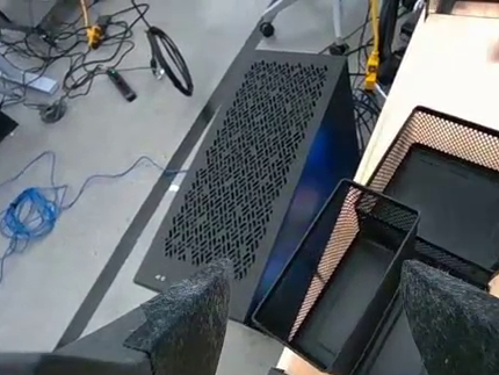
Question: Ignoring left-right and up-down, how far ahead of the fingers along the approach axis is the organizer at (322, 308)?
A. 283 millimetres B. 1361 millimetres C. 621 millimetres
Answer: A. 283 millimetres

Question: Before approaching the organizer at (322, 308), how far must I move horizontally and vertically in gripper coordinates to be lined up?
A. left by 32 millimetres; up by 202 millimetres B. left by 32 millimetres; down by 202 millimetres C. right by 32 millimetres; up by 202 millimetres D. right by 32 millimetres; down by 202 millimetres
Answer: D. right by 32 millimetres; down by 202 millimetres

